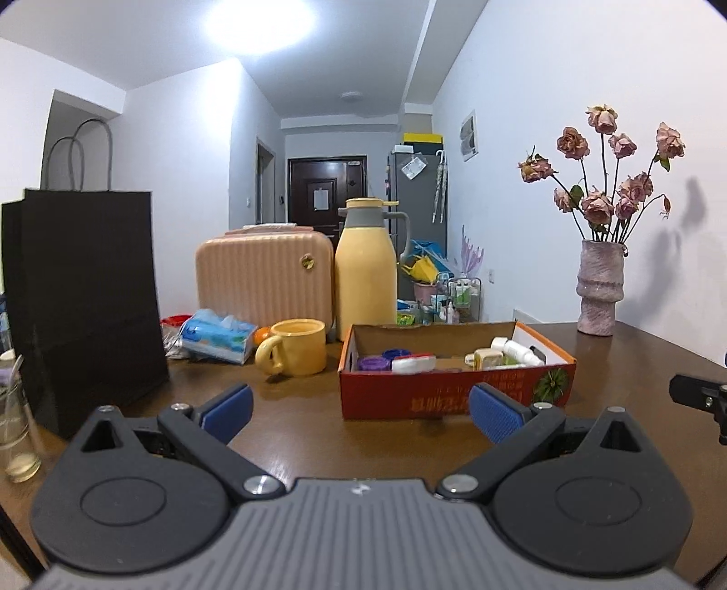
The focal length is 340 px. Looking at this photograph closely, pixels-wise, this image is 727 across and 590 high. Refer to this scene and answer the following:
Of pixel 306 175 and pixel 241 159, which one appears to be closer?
pixel 241 159

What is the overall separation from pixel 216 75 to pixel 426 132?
243.7 cm

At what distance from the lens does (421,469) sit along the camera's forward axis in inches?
12.70

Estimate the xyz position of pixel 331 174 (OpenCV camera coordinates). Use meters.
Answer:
(-0.453, -1.917, 4.804)

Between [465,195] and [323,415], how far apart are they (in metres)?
2.52

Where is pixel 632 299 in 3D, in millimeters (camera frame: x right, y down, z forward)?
(827, -9, 800)

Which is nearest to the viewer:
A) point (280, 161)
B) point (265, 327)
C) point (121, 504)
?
point (121, 504)

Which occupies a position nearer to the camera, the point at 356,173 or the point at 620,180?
the point at 620,180

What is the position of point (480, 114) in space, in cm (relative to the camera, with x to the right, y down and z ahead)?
(82.8, -131.9, 201.8)

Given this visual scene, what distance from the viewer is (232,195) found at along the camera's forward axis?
2.79 metres

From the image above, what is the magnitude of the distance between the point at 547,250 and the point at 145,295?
1521 millimetres

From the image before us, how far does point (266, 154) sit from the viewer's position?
3.92 m

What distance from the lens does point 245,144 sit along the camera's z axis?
3036 millimetres

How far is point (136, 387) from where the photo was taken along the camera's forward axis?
0.44m

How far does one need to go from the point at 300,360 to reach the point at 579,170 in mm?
1215

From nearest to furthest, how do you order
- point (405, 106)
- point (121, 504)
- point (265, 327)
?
point (121, 504), point (265, 327), point (405, 106)

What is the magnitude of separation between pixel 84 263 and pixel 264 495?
0.46 m

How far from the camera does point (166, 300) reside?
2.87m

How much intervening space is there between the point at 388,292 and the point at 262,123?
370.5 cm

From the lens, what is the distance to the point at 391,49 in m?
2.55

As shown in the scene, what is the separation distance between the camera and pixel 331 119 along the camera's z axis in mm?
4384

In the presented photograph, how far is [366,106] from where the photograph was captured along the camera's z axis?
13.296ft

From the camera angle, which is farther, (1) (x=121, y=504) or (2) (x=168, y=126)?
(2) (x=168, y=126)
